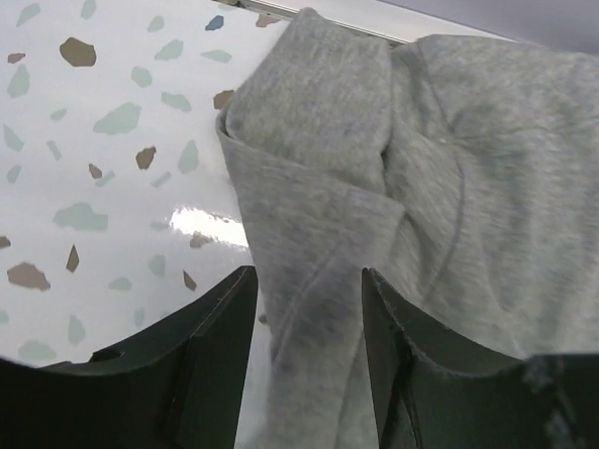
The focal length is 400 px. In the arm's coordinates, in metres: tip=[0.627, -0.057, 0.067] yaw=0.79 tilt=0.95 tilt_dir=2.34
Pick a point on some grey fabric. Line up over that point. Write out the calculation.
Grey fabric: pixel (470, 166)
Going straight down, the gripper lands at: (308, 271)
Gap right in the image: about 0.081 m
Gap up in the image: about 0.052 m
Image right, in the arm's axes = (cos(yaw), sin(yaw)) = (cos(0.79), sin(0.79)) = (0.704, 0.710)
Image up, in the arm's axes = (-sin(yaw), cos(yaw)) = (-0.710, 0.704)
Move = gap right * image right + gap up * image up = 0.081 * (0.704, 0.710) + 0.052 * (-0.710, 0.704) = (0.020, 0.094) m
Goal = tip + move = (0.627, -0.057) + (0.020, 0.094) = (0.647, 0.037) m
Length of the move = sqrt(0.020^2 + 0.094^2) = 0.096 m
Lined up already (within 0.02 m)? 0.096 >= 0.02, so no
